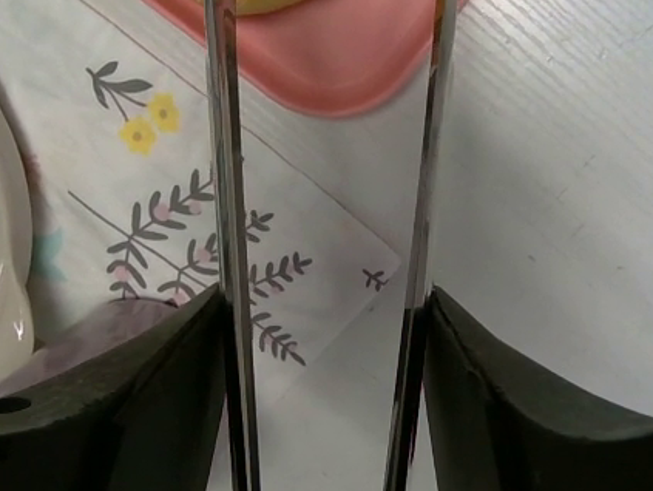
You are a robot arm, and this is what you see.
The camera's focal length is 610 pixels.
Find the distance between the spot at x=164, y=480 and the camera. Use a full sentence. The distance from the camera to the spot at x=164, y=480 is 96 mm.
Tell me the distance from the camera to the spot at x=433, y=193. Use a full sentence. The range from the camera to the spot at x=433, y=193 is 231 mm.
Compute the norm of the vector from the spot at x=324, y=343 to the spot at x=352, y=193. Use a full sentence. Going straight from the spot at x=324, y=343 to the spot at x=352, y=193 covers 69 mm.
What distance separates the spot at x=10, y=175 from the camera? Use a full sentence. Measured from the camera, the spot at x=10, y=175 is 240 mm away.
Quick one: depth of the spot at x=59, y=102? Use a full sentence. Measured from the camera, the spot at x=59, y=102 is 239 mm away.
